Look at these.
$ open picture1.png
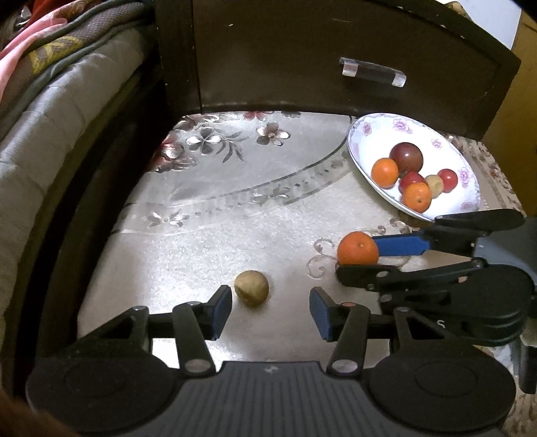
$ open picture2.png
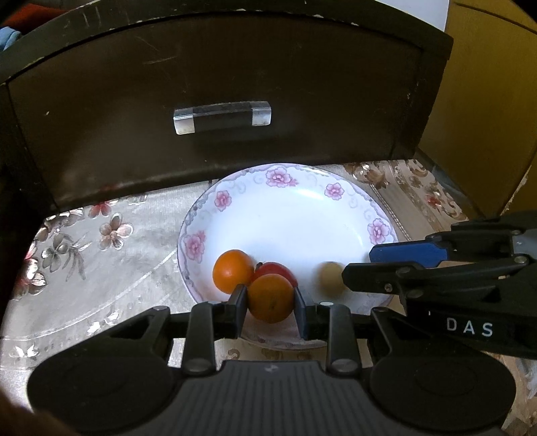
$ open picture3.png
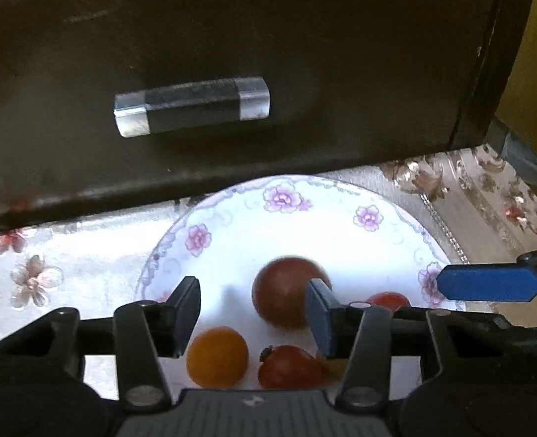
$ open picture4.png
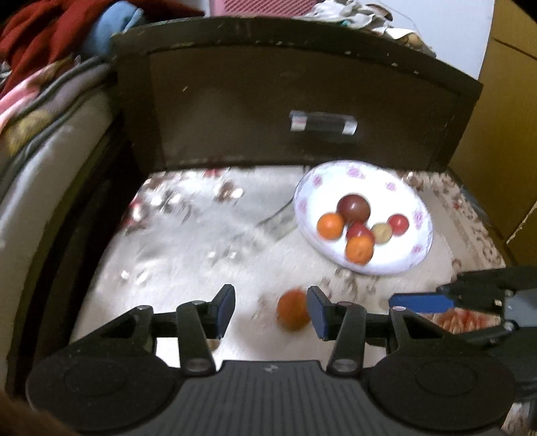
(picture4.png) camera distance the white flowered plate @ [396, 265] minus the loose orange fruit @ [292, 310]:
4.2 cm
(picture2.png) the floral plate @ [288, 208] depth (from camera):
24.5 cm
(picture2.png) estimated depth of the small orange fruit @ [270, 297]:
13.7 cm
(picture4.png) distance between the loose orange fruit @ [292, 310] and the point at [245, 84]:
26.0 cm
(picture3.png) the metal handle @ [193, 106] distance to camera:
19.7 cm
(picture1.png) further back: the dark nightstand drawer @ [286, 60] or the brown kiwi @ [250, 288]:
the dark nightstand drawer
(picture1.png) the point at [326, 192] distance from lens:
25.0 cm
